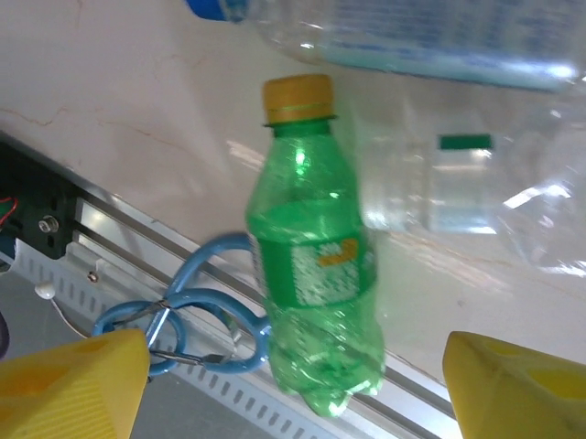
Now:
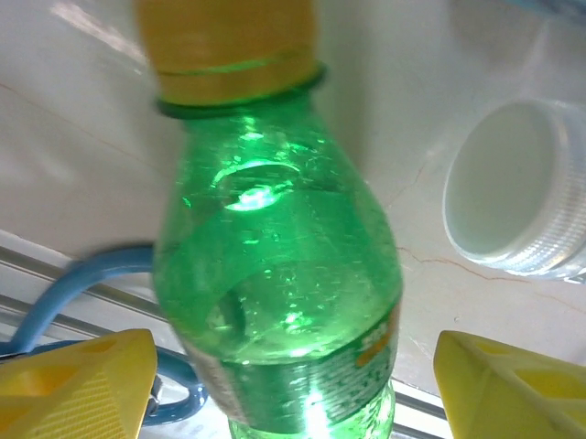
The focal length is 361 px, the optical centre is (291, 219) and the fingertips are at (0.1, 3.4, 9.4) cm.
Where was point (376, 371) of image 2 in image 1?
[334, 281]
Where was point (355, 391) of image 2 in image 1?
[319, 286]
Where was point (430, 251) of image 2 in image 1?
[414, 234]
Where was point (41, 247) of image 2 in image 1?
[184, 238]
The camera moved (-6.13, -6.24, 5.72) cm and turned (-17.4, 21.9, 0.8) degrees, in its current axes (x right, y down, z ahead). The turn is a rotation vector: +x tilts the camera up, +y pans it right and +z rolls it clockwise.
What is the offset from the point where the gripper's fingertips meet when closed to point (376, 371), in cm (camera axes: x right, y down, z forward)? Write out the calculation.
Match in image 1: (334, 281)
Lens distortion: small
Without the rotation = (334, 281) rotated by (17.4, -21.9, -0.8) degrees = (193, 170)
Shift in y = 170 - 371 = -201 px
Pixels from centre = 170 - 219 = -49 px
Depth = (focal length * move down - pixels from centre * move ahead) / shift = (361 * (-6.24) - (-49) * 5.72) / (-201) = (-2252.64 - (-280.28)) / (-201) = -1972.36 / (-201) = 9.8 cm
Right of the camera = (x - centre x) * depth / focal length = (376 - 291) * 9.8 / 361 = 2.3 cm
Down from the camera = (y - centre y) * depth / focal length = (371 - 219) * 9.8 / 361 = 4.1 cm
Offset = (right, down, depth) - fingertips = (2.3, 4.1, 9.8) - (0.1, 3.4, 9.4) = (2.2, 0.7, 0.4) cm
Between the fingers? maybe
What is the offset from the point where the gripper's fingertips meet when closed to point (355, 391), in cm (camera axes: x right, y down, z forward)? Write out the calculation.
Match in image 1: (319, 286)
Lens distortion: small
Without the rotation = (319, 286) rotated by (17.4, -21.9, -0.8) degrees = (177, 175)
Shift in y = 175 - 391 = -216 px
Pixels from centre = 175 - 219 = -44 px
Depth = (focal length * move down - pixels from centre * move ahead) / shift = (361 * (-6.24) - (-44) * 5.72) / (-216) = (-2252.64 - (-251.68)) / (-216) = -2000.96 / (-216) = 9.3 cm
Right of the camera = (x - centre x) * depth / focal length = (355 - 291) * 9.3 / 361 = 1.6 cm
Down from the camera = (y - centre y) * depth / focal length = (391 - 219) * 9.3 / 361 = 4.4 cm
Offset = (right, down, depth) - fingertips = (1.6, 4.4, 9.3) - (0.1, 3.4, 9.4) = (1.5, 1.0, -0.1) cm
Between the fingers? yes
